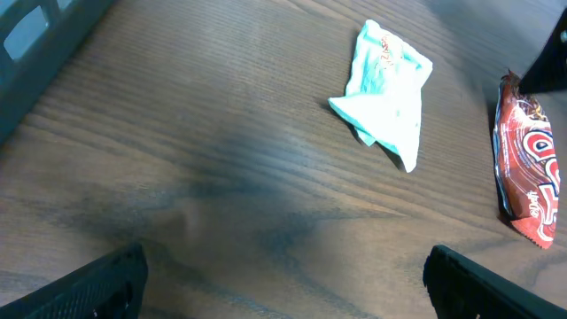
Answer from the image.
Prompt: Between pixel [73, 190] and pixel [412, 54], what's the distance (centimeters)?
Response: 27.7

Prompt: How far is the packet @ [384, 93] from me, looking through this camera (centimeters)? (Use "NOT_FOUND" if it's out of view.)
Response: 22.1

